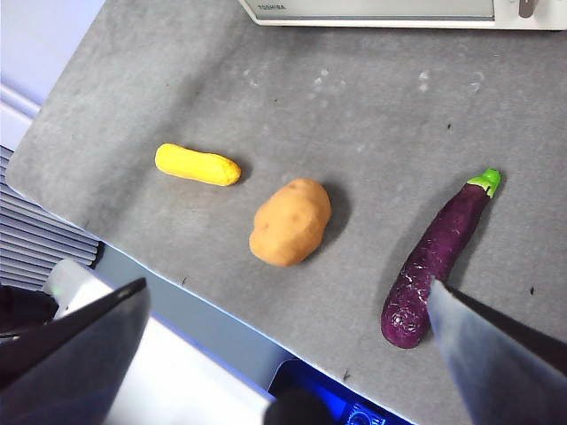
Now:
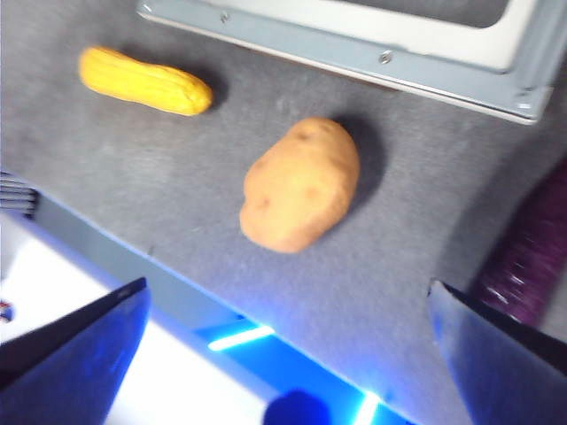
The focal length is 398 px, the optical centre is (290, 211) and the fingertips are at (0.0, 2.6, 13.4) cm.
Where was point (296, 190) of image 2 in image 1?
[286, 216]
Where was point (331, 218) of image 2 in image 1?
[309, 238]
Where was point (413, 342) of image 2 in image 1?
[364, 332]
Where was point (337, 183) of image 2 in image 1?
[312, 214]
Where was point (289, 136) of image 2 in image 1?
[285, 187]
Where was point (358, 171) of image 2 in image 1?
[329, 212]
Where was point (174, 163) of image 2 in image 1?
[209, 219]
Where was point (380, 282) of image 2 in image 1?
[343, 291]
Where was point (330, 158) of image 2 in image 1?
[308, 198]
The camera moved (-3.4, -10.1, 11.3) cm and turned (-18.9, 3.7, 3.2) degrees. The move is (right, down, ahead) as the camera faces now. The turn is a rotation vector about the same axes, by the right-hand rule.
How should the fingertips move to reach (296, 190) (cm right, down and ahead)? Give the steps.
Same point in image 1: (286, 216)
Lens distortion: small
With the camera's turn undone = (286, 216) rotated by (18.9, -3.7, -3.2) degrees = (256, 81)
Shift in y = 81 - 190 = -109 px
Pixels from centre = 81 - 211 = -130 px
Depth = (focal length * move down - pixels from centre * move ahead) / shift = (398 * (-10.1) - (-130) * 11.3) / (-109) = (-4019.8 - (-1469)) / (-109) = -2550.8 / (-109) = 23.4 cm
Right of the camera = (x - centre x) * depth / focal length = (296 - 290) * 23.4 / 398 = 0.4 cm
Down from the camera = (y - centre y) * depth / focal length = (190 - 211) * 23.4 / 398 = -1.2 cm
From the fingertips = (right, down, depth) - fingertips = (0.4, -1.2, 23.4) - (0.0, 2.6, 13.4) = (0.4, -3.8, 10.0) cm
Between the fingers? no
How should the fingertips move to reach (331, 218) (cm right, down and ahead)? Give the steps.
Same point in image 1: (309, 238)
Lens distortion: small
With the camera's turn undone = (309, 238) rotated by (18.9, -3.7, -3.2) degrees = (281, 104)
Shift in y = 104 - 218 = -114 px
Pixels from centre = 104 - 211 = -107 px
Depth = (focal length * move down - pixels from centre * move ahead) / shift = (398 * (-10.1) - (-107) * 11.3) / (-114) = (-4019.8 - (-1209.1)) / (-114) = -2810.7 / (-114) = 24.7 cm
Right of the camera = (x - centre x) * depth / focal length = (331 - 290) * 24.7 / 398 = 2.5 cm
Down from the camera = (y - centre y) * depth / focal length = (218 - 211) * 24.7 / 398 = 0.4 cm
From the fingertips = (right, down, depth) - fingertips = (2.5, 0.4, 24.7) - (0.0, 2.6, 13.4) = (2.5, -2.2, 11.3) cm
Between the fingers? no
